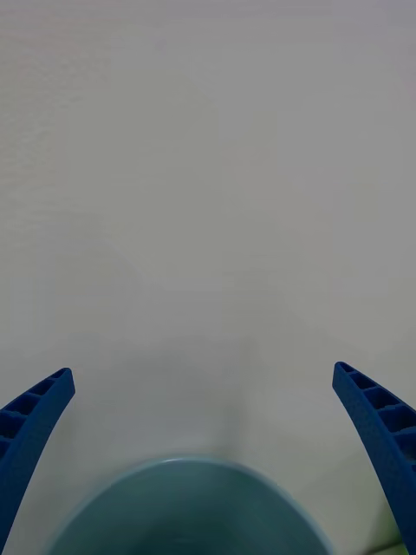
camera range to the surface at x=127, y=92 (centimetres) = 15.8
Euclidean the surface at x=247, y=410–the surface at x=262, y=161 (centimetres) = 17.2
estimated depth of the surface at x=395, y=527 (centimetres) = 37.6
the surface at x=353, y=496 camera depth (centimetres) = 33.1
